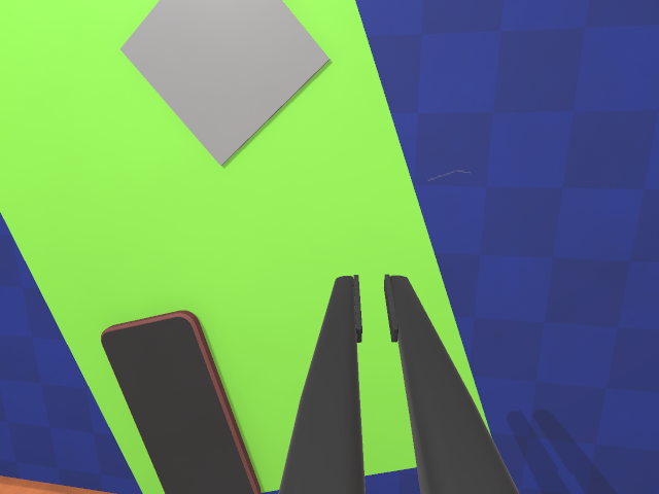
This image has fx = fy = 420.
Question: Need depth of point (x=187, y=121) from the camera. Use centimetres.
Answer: 24.4 centimetres

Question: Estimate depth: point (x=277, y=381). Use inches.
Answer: 11.0 inches

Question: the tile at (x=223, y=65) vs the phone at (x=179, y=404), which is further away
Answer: the phone

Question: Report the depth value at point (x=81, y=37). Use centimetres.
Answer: 24.5 centimetres

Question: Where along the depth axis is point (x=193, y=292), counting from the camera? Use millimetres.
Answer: 275 millimetres

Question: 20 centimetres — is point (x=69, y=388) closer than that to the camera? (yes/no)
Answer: no

